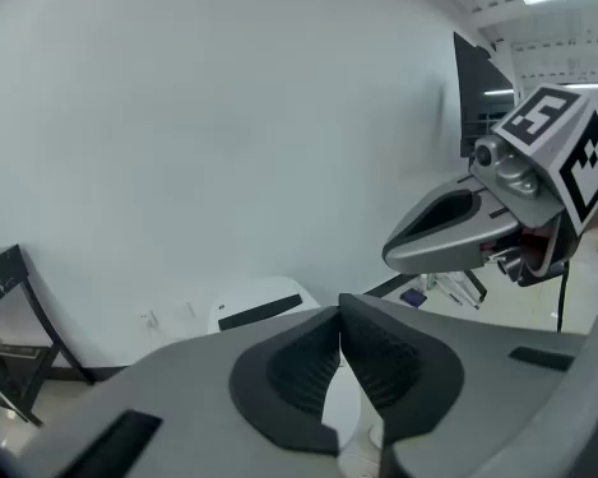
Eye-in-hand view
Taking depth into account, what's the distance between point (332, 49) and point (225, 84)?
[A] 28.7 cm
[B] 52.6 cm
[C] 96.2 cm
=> B
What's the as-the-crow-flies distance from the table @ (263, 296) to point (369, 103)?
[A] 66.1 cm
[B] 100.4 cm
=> B
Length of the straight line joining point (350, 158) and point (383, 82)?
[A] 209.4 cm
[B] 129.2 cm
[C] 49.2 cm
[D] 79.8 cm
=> C
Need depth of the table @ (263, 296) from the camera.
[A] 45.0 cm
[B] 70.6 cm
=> B
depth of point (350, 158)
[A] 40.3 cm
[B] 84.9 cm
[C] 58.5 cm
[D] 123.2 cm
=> B
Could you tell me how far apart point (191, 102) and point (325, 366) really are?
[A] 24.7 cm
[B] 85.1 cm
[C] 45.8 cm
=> B
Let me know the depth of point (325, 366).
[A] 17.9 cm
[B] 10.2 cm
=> B
